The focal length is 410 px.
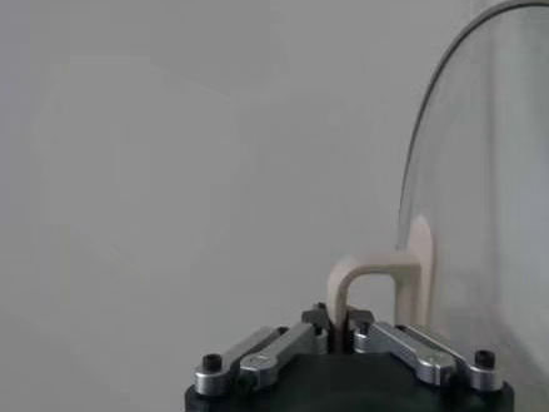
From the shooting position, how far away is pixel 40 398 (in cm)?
68.8

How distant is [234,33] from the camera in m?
0.534

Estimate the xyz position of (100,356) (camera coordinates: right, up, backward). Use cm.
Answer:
(-26.9, -23.4, -65.7)

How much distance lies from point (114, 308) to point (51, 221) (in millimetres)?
155

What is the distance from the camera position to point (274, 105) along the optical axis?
546 mm

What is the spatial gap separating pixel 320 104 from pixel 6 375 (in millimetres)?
647

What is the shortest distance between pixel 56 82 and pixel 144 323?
0.359m

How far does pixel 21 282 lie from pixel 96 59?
1.145 ft

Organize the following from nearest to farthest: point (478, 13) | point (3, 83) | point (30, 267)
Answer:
1. point (478, 13)
2. point (3, 83)
3. point (30, 267)

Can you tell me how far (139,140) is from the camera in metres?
0.580

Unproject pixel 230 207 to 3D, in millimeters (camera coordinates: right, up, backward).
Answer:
(-59, -2, -581)

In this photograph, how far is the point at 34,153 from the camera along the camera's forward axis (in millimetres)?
603

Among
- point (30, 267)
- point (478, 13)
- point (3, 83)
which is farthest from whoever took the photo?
point (30, 267)

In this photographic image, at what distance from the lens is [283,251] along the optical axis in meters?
0.583

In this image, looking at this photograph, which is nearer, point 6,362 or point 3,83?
point 3,83

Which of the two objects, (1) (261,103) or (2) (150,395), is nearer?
(1) (261,103)

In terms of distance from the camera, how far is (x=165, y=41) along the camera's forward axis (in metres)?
0.549

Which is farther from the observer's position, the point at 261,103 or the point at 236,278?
the point at 236,278

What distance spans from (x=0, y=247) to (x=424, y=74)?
0.648 metres

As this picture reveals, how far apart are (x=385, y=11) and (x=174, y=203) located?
14.77 inches

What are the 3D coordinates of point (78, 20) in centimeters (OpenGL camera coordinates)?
(-25.0, 23.7, -55.7)

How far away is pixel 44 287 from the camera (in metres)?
0.645

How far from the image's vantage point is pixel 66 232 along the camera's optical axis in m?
0.622
